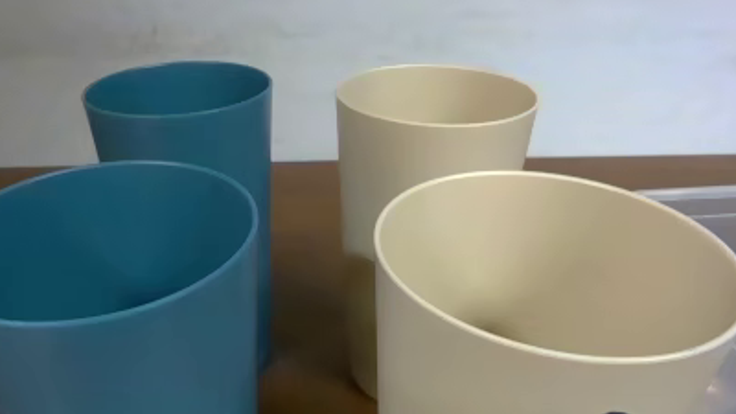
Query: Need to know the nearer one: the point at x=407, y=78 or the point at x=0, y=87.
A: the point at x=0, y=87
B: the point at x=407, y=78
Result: B: the point at x=407, y=78
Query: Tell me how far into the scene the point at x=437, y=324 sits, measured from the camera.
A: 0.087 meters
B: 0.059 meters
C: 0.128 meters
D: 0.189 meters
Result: C: 0.128 meters
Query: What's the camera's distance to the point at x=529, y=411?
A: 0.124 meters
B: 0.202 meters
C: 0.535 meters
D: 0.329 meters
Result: A: 0.124 meters
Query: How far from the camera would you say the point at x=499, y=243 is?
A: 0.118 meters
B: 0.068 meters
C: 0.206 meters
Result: C: 0.206 meters
